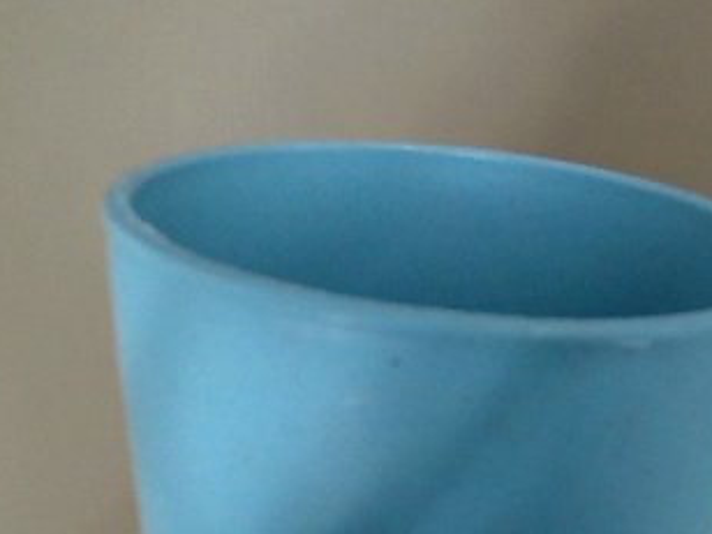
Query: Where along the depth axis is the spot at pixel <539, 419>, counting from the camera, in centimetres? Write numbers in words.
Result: seven centimetres
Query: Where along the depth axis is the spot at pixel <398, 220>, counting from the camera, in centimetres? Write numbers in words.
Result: fifteen centimetres
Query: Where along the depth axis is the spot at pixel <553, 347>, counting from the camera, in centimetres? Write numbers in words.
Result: seven centimetres
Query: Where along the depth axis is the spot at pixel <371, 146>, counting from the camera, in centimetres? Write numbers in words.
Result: fourteen centimetres
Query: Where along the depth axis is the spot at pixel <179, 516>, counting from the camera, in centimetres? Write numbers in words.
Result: nine centimetres
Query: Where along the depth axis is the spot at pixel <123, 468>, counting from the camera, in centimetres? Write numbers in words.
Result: forty-eight centimetres
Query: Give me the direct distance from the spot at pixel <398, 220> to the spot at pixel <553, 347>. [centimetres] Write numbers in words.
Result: eight centimetres
